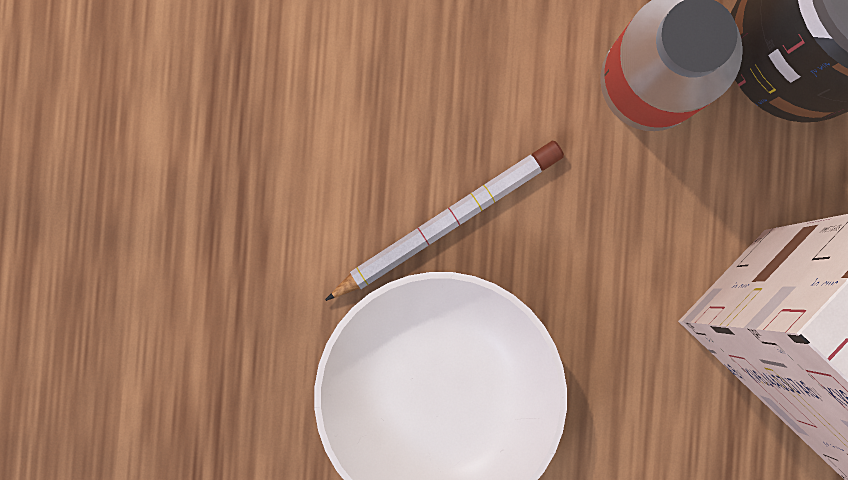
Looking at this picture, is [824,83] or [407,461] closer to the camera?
[824,83]

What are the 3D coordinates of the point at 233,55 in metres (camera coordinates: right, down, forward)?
(-0.091, -0.088, 0.643)

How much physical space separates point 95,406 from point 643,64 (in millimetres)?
299

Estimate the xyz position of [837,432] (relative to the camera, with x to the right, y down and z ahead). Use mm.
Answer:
(164, 76, 534)

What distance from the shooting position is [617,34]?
64.3 cm

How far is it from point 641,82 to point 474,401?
0.171 metres

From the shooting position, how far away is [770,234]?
0.616 meters

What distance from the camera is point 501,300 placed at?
615 millimetres

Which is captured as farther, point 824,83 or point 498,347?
point 498,347

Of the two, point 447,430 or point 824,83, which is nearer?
point 824,83

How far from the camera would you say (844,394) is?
455 millimetres

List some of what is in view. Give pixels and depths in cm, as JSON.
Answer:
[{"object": "pencil", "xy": [450, 219], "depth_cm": 63.0}]

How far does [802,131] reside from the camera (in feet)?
2.102

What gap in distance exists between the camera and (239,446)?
635 mm

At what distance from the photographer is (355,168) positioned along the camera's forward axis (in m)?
0.640

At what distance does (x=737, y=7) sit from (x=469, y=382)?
0.214 meters

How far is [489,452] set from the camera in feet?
2.063

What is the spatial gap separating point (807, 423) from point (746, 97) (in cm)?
16.0
